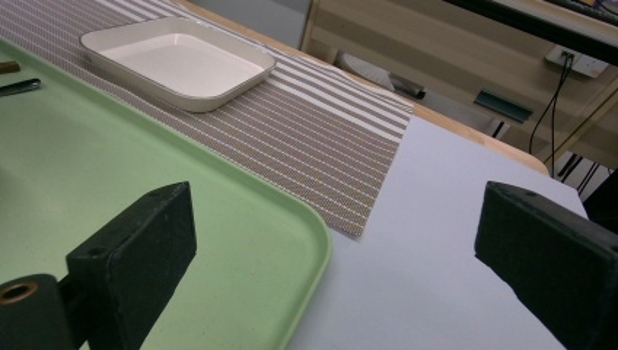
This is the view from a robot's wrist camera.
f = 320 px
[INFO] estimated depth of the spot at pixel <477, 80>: 125.0 cm
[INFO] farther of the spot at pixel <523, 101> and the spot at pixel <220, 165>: the spot at pixel <523, 101>
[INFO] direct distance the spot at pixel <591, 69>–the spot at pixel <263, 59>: 123.6 cm
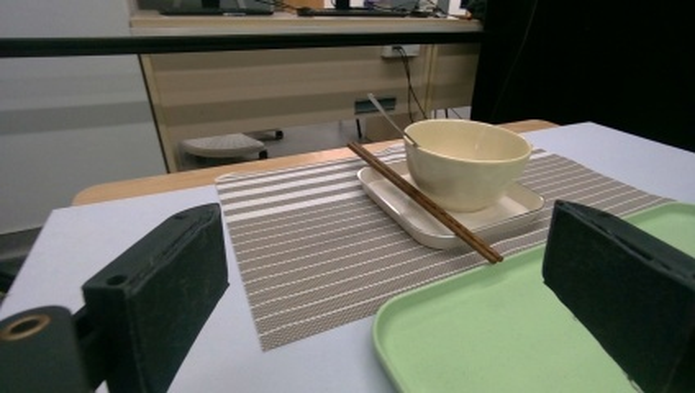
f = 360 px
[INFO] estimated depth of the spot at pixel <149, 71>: 118.0 cm
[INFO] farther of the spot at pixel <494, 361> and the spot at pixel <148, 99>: the spot at pixel <148, 99>
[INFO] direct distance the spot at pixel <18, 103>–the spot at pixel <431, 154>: 130.9 cm
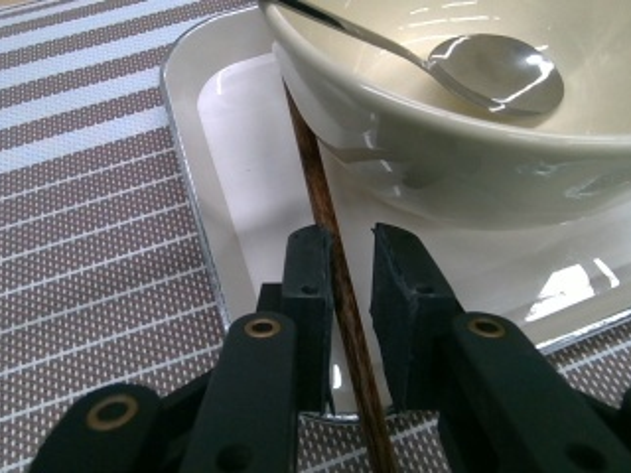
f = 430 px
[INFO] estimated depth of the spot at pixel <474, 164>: 7.7 cm
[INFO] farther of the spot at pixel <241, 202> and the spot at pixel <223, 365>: the spot at pixel <241, 202>
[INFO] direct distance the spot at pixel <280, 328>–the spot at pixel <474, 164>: 4.4 cm
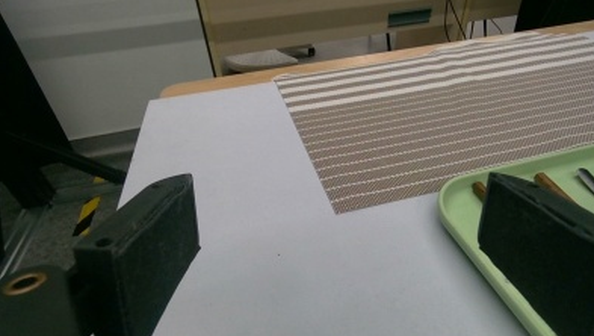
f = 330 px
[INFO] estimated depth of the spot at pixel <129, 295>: 6.3 cm
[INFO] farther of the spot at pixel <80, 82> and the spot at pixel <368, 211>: the spot at pixel <80, 82>
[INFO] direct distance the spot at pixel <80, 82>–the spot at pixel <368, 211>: 140.5 cm
